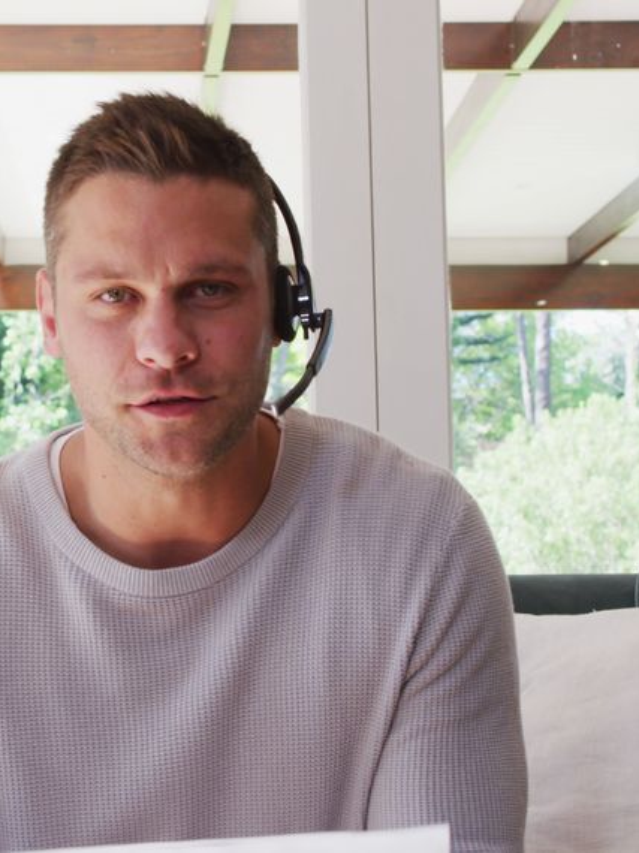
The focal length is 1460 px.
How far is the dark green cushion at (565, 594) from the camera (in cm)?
226.8
